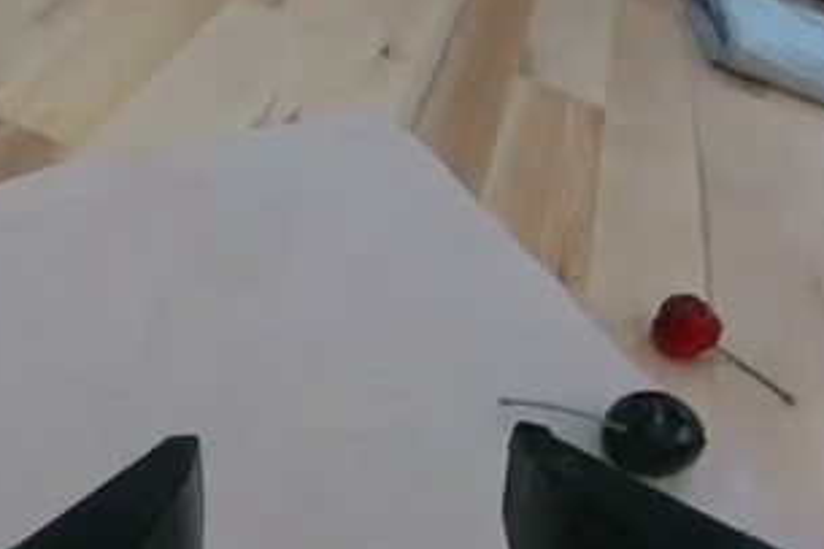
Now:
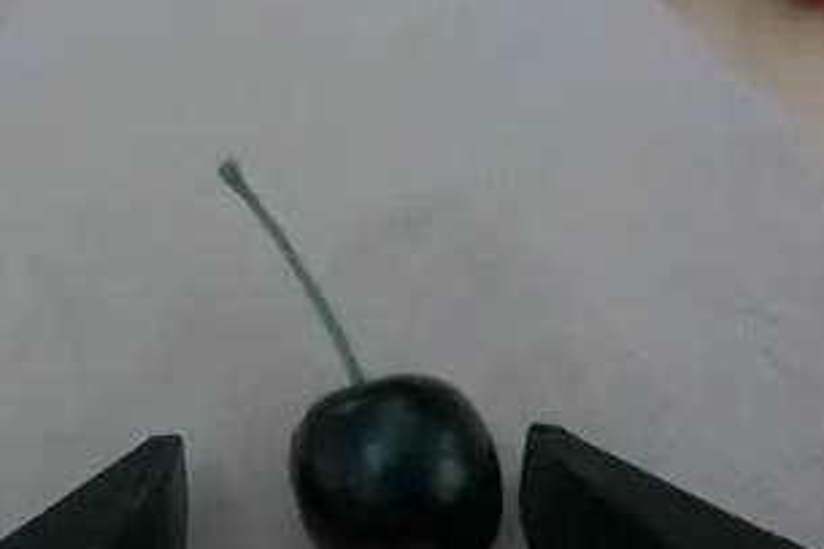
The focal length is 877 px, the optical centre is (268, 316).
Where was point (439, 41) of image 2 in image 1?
[501, 356]
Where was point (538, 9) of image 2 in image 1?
[546, 345]
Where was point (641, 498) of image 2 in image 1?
on the gripper
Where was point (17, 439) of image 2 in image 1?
out of view
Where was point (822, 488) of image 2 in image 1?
out of view
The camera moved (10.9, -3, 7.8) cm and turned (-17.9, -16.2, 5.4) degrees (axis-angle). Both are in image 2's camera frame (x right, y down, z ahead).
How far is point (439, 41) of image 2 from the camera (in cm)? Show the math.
Match in image 1: (501, 356)
Lens distortion: small
Without the rotation = (501, 356) rotated by (17.9, 16.2, -5.4) degrees = (805, 21)
Shift in x = 805 - 439 = 366 px
Pixels from centre = 805 - 268 = 537 px
Depth = (focal length * move right - pixels from centre * move ahead) / shift = (877 * 10.9 - 537 * 7.8) / 366 = (9559.3 - 4188.6) / 366 = 5370.7 / 366 = 14.7 cm
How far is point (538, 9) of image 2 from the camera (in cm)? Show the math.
Match in image 1: (546, 345)
Lens distortion: small
Without the rotation = (546, 345) rotated by (17.9, 16.2, -5.4) degrees = (867, 0)
Shift in x = 867 - 538 = 329 px
Pixels from centre = 867 - 268 = 599 px
Depth = (focal length * move right - pixels from centre * move ahead) / shift = (877 * 10.9 - 599 * 7.8) / 329 = (9559.3 - 4672.2) / 329 = 4887.1 / 329 = 14.9 cm
